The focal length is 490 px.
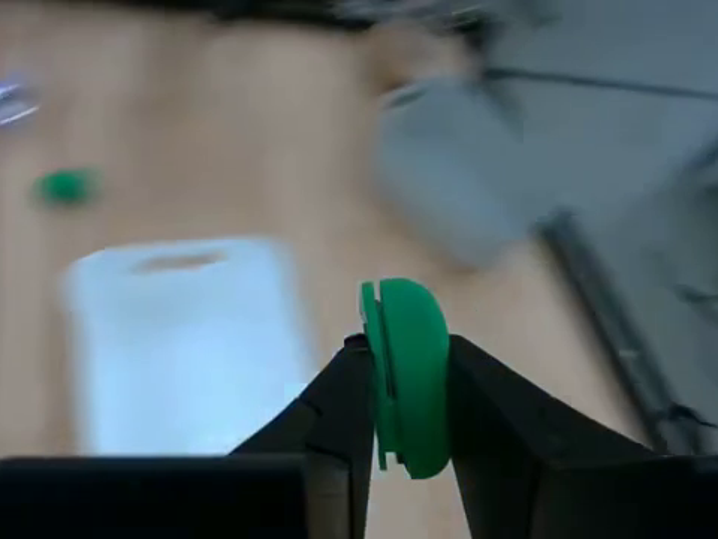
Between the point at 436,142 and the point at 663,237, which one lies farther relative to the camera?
the point at 663,237

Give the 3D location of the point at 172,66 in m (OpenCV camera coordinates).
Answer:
(-0.203, -0.221, 0.526)

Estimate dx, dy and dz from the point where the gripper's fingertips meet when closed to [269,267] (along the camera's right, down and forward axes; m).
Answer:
(-0.075, -0.021, 0.242)

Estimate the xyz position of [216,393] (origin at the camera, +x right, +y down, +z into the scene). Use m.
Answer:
(-0.101, 0.087, 0.339)

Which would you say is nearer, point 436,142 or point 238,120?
point 238,120

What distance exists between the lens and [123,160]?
44.6 centimetres

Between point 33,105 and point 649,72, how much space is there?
2.960 meters

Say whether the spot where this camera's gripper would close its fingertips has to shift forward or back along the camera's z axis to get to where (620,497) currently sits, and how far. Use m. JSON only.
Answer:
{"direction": "back", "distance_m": 0.066}

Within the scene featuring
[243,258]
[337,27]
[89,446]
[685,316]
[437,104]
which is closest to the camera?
[89,446]

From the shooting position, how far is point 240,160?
0.490 meters

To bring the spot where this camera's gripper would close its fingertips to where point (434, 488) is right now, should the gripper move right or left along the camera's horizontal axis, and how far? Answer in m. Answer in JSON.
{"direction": "right", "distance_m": 0.050}

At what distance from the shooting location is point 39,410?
32.5 cm

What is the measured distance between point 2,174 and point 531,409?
1.552ft

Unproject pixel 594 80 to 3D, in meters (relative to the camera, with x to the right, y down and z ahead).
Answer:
(1.157, -0.930, 2.365)

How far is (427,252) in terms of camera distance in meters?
0.510

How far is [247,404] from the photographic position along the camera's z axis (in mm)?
343

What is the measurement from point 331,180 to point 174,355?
10.20 inches

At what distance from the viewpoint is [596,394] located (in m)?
0.488

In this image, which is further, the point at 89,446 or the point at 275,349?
the point at 275,349

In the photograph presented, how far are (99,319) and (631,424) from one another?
491 millimetres

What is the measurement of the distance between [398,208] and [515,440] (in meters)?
0.464

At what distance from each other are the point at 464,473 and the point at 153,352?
0.292 m

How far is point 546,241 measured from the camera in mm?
580

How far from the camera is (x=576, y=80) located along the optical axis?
7.608 ft

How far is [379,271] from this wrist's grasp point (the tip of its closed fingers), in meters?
0.369

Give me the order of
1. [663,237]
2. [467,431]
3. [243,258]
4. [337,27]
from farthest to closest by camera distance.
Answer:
[663,237] → [337,27] → [243,258] → [467,431]

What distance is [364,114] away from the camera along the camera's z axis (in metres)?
0.588
